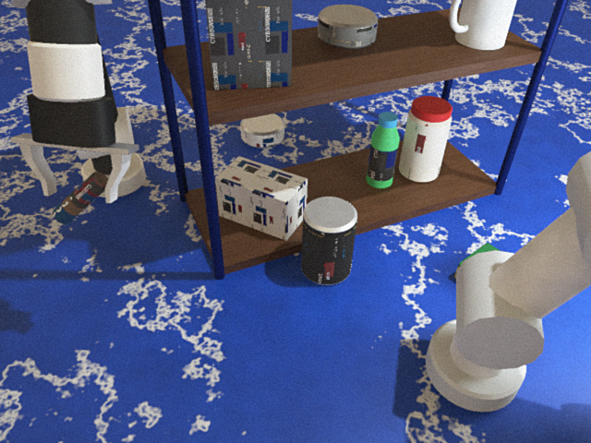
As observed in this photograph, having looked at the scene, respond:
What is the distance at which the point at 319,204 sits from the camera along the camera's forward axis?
72.2cm

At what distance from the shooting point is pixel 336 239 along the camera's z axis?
0.695m

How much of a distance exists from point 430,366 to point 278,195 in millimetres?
314

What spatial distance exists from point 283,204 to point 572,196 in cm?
39.3

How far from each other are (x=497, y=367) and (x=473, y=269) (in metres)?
0.110

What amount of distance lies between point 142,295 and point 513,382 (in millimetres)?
492

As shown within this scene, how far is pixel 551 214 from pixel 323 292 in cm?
43.8

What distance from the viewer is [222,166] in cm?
97.3

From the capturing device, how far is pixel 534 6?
167.1 centimetres

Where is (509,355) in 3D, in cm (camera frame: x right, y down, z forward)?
(22.6, 14.2, 54.6)

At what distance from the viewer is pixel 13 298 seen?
2.409ft

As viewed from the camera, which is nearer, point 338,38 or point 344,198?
point 338,38

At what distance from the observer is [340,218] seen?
70.1cm

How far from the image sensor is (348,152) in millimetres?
1015

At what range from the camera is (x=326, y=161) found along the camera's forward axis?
3.153 feet

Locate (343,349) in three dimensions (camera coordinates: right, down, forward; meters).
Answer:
(0.063, 0.164, 0.676)

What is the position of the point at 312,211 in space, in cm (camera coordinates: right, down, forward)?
(2.3, -1.3, 71.0)

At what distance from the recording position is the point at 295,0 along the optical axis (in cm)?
164.4

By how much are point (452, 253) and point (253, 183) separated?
325 mm
